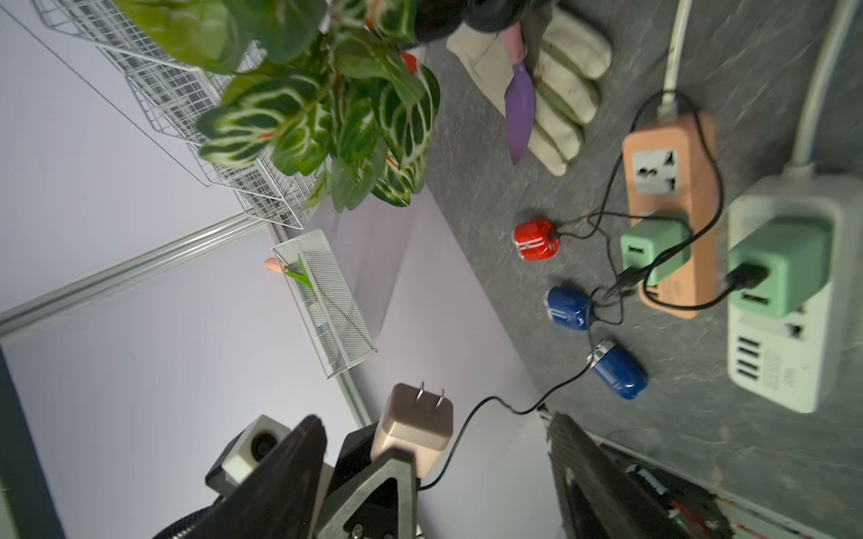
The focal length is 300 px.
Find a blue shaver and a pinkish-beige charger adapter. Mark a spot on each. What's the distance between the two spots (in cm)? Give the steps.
Blue shaver: pixel (618, 371), depth: about 38.7 cm
Pinkish-beige charger adapter: pixel (414, 420), depth: about 17.6 cm
Offset in the image plane: about 25.2 cm
Depth offset = 38.7 - 17.6 = 21.1 cm
Straight-line distance = sqrt(offset in the image plane^2 + depth offset^2) = sqrt(25.2^2 + 21.1^2) = 32.9 cm
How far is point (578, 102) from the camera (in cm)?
29.3
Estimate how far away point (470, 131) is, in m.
0.502
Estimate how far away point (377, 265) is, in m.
0.783
